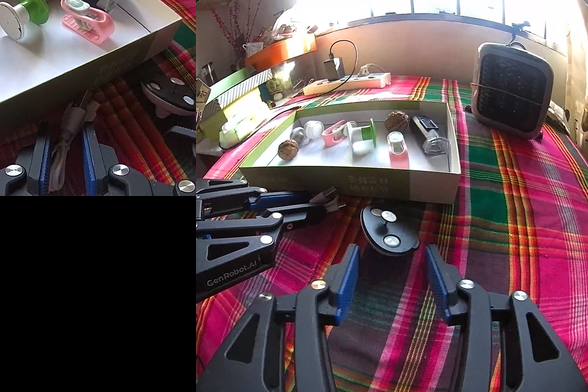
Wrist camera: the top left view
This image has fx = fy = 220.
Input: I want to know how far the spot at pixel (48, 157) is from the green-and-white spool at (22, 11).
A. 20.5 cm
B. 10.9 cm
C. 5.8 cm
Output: B
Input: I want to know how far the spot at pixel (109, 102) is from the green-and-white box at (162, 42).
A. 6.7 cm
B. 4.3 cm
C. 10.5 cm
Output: A
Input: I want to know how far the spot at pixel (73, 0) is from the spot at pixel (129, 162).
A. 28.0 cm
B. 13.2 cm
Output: B
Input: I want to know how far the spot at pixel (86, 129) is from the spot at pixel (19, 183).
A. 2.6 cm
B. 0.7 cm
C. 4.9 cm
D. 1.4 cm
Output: C
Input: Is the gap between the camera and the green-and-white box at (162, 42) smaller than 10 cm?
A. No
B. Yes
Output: A
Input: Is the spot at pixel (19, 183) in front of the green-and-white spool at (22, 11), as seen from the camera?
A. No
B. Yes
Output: B
